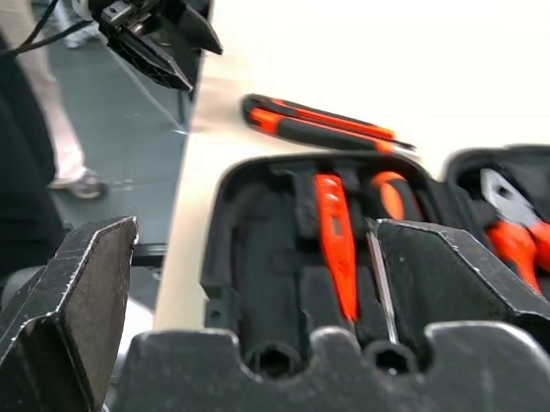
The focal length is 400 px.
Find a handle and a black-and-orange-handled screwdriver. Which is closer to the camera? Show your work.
Handle: pixel (515, 245), depth ≈ 21.7 cm
Black-and-orange-handled screwdriver: pixel (390, 193), depth ≈ 25.2 cm
Depths: 21.7 < 25.2
Closer to the camera: handle
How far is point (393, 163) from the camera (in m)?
0.270
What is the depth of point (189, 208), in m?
0.292
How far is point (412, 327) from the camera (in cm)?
8.3
